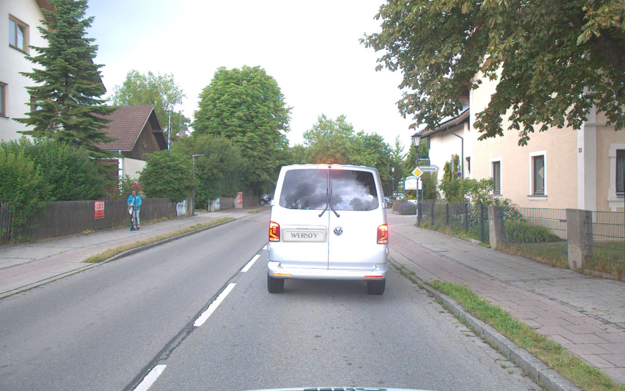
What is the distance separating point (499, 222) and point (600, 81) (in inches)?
169

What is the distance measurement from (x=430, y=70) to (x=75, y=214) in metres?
13.0

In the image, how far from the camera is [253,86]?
5611 centimetres

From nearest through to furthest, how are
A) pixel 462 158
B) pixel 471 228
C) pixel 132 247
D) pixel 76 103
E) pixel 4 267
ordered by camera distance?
pixel 4 267 < pixel 132 247 < pixel 471 228 < pixel 76 103 < pixel 462 158

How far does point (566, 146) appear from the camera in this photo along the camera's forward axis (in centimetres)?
1719

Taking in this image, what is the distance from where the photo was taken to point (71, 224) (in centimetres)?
1668

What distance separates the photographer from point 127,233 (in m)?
19.0

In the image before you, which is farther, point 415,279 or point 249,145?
point 249,145

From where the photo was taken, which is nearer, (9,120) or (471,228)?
(471,228)

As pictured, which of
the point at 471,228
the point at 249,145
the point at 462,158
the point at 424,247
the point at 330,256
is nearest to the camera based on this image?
the point at 330,256

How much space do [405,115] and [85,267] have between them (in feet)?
24.1

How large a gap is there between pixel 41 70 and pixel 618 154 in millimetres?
23557

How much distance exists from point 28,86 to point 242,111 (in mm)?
31373

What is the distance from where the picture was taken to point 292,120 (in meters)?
58.3

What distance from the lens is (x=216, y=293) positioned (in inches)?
324

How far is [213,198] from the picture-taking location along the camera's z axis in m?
41.3

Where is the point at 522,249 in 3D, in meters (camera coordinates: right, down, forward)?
(4.97, 1.31, 12.76)

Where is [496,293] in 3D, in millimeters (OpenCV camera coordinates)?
(2659, 1436, 7822)

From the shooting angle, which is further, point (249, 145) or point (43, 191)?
point (249, 145)

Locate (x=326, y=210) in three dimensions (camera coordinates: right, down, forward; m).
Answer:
(0.13, 0.24, 7.55)

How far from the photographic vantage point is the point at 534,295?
24.7 feet

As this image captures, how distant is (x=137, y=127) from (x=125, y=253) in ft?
114

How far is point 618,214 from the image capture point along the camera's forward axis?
16229 millimetres
